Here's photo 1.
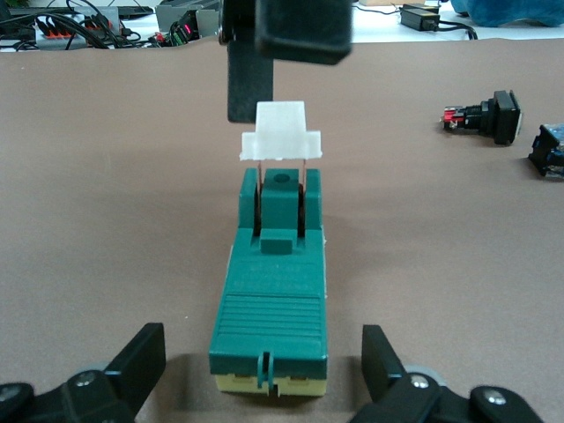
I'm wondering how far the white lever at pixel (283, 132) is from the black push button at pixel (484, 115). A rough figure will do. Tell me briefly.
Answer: That's roughly 22 cm.
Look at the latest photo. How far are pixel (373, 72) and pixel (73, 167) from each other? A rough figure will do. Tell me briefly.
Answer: Close to 39 cm.
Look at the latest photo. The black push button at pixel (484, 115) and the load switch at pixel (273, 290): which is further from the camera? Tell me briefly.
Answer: The farther one is the black push button.
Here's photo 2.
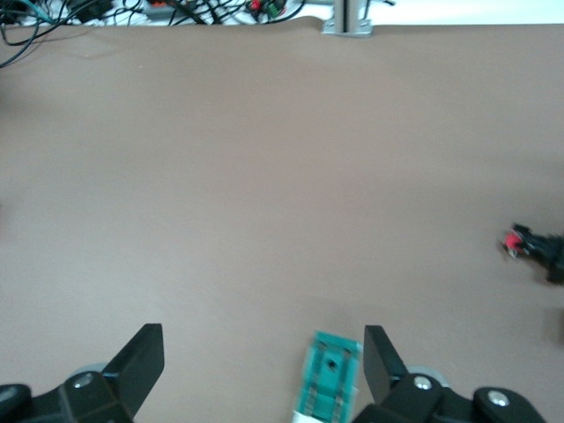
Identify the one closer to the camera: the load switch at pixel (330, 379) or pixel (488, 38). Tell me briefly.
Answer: The load switch at pixel (330, 379) is nearer.
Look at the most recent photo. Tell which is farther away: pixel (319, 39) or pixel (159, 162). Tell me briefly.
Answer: Probably pixel (319, 39).
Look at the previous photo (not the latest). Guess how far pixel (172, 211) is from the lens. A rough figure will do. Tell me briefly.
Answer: Somewhere near 23 cm.
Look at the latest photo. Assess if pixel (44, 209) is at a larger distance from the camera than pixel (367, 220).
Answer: Yes
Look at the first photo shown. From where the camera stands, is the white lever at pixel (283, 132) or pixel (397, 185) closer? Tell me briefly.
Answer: The white lever at pixel (283, 132) is nearer the lens.
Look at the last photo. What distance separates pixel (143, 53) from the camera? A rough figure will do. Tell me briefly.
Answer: Roughly 63 cm.
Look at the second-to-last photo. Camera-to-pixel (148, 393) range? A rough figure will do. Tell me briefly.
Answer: It's about 13 cm away.
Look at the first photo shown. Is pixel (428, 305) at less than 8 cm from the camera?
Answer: No
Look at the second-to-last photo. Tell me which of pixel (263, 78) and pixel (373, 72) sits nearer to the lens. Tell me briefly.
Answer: Pixel (263, 78).
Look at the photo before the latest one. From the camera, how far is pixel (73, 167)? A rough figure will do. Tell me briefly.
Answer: Its depth is about 28 cm.
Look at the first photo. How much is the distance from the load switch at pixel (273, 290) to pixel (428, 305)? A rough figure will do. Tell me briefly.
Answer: About 8 cm.
